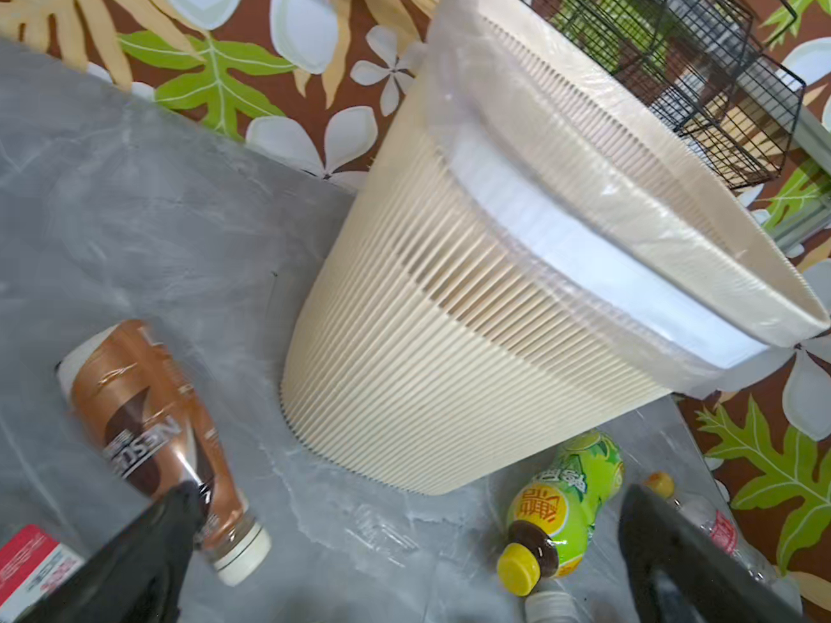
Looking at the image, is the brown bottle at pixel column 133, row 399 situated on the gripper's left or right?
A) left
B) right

A

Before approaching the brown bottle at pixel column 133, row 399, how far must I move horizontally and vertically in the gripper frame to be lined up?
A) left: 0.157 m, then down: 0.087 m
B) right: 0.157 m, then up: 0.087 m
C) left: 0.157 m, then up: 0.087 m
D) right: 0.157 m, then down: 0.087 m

A

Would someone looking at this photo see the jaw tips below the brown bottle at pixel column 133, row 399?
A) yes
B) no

A

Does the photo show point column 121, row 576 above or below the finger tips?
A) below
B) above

A

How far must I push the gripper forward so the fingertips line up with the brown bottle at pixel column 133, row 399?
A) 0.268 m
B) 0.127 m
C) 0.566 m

B

